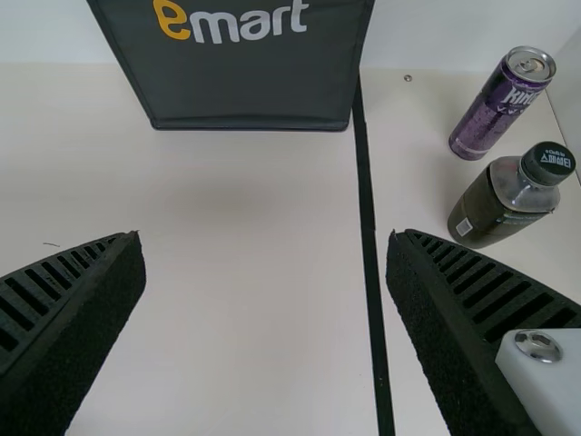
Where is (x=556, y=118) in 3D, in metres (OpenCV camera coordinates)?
(0.418, -0.156, 0.554)

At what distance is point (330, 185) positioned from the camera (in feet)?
1.625

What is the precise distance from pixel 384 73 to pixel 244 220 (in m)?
0.344

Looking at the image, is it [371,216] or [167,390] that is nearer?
[167,390]

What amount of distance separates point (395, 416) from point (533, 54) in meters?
0.431

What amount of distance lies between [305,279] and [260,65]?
257 millimetres

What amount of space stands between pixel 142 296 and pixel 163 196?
0.136 meters

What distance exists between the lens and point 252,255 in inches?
17.74

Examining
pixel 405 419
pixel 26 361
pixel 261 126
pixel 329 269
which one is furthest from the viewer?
pixel 261 126

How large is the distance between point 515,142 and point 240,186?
16.41 inches

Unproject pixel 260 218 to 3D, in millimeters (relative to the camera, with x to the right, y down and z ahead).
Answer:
(-40, 1, 473)

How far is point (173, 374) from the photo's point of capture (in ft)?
1.284

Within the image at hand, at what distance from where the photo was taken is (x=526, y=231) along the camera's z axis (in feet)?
1.550

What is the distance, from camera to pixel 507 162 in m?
0.364

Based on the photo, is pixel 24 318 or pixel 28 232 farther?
pixel 28 232

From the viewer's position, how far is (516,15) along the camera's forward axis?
1.660 feet

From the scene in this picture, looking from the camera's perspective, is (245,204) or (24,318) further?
(245,204)

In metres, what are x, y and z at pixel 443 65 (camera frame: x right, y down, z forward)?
(0.252, -0.251, 0.586)

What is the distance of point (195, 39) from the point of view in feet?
1.199

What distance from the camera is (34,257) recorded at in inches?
17.51

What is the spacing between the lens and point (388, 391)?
0.389 metres

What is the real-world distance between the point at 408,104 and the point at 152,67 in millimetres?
377

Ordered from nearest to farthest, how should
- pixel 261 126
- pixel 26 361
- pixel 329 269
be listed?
pixel 26 361 < pixel 329 269 < pixel 261 126
